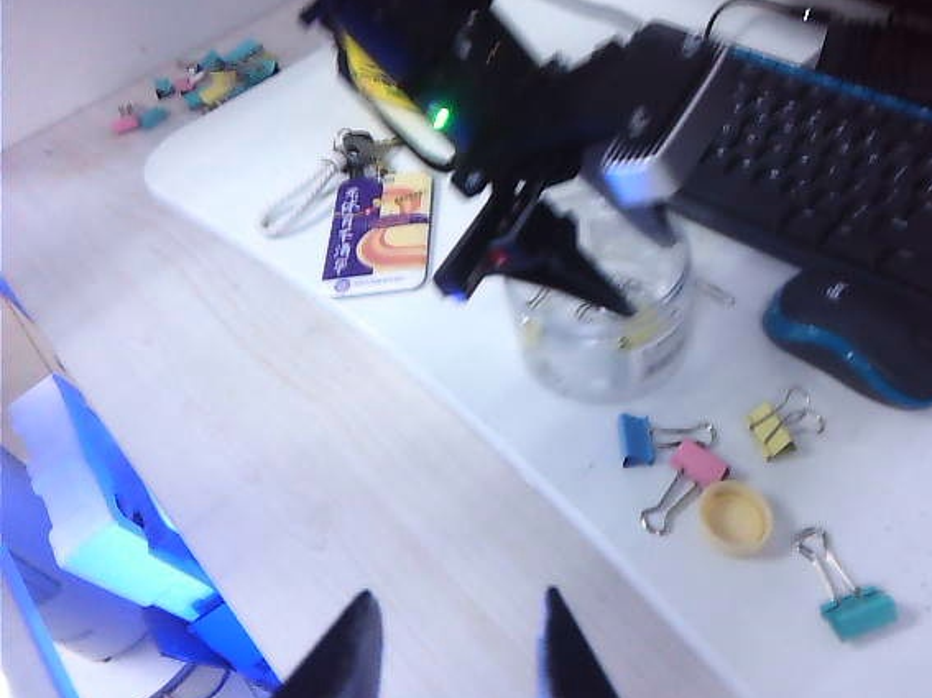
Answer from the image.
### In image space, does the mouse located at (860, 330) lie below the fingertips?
No.

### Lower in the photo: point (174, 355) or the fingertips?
The fingertips.

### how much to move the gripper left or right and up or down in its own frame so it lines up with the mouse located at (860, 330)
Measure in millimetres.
Right 164 millimetres, then down 122 millimetres.

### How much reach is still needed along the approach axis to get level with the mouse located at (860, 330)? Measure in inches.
Roughly 9.9 inches.

